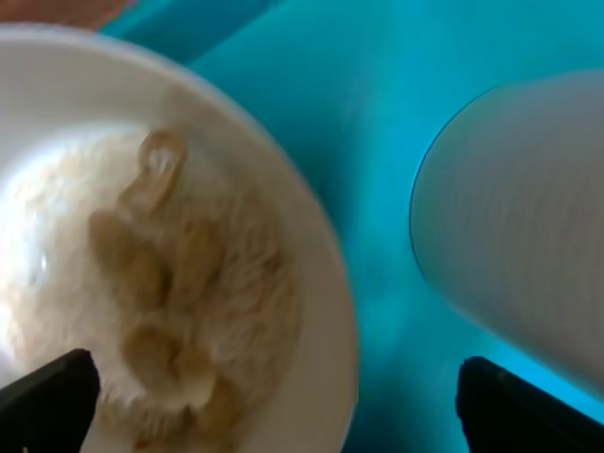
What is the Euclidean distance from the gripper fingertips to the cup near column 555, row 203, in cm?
approx. 6.7 cm
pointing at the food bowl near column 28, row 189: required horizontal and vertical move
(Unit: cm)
7.2 cm to the left; 3.0 cm up
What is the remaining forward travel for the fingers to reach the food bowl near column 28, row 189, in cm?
approx. 4.0 cm
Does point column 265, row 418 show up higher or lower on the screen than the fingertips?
lower
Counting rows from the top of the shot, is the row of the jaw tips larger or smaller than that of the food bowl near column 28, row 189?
larger
